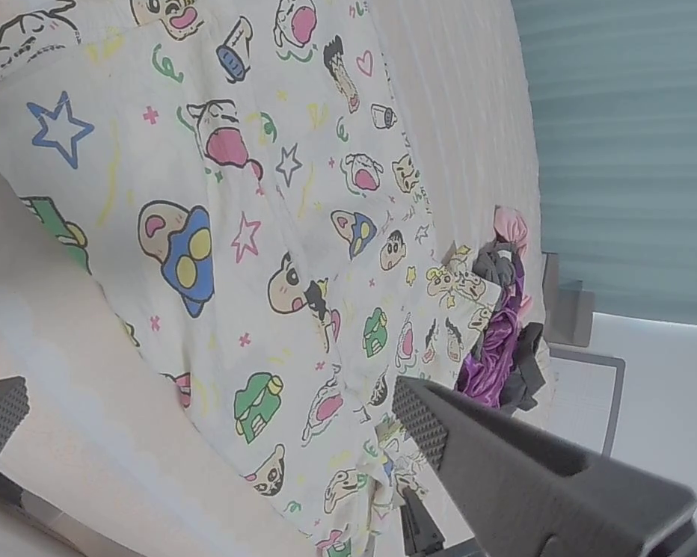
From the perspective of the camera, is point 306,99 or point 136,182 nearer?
point 136,182

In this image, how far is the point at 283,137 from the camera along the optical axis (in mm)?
234

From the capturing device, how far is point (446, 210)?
1.739 feet

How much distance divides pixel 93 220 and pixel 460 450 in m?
0.147

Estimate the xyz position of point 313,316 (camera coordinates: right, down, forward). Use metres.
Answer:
(-0.022, 0.025, 0.258)

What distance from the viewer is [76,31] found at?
11.3 centimetres

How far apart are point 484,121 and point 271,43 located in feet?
1.870

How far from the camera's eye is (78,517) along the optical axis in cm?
17.2

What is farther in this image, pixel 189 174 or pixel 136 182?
pixel 189 174

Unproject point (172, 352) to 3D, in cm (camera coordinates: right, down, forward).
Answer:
(-8.4, 3.9, 18.0)

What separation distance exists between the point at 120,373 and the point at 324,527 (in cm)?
28.8

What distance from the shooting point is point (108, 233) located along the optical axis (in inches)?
5.52

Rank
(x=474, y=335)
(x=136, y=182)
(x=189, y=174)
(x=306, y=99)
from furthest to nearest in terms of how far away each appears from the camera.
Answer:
(x=474, y=335) > (x=306, y=99) > (x=189, y=174) > (x=136, y=182)

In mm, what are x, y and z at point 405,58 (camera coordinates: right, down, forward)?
(75, -233, 394)

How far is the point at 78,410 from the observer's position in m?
0.146

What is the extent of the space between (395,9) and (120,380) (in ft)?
1.410

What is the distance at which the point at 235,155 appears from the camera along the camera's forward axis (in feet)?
0.607

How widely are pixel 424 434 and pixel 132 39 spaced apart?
0.621 ft

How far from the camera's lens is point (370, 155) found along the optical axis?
1.114ft

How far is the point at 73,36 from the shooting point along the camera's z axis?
11.3cm

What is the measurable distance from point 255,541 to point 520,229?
2.339 feet

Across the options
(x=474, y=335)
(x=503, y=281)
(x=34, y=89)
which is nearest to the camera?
(x=34, y=89)

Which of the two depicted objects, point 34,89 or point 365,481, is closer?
point 34,89
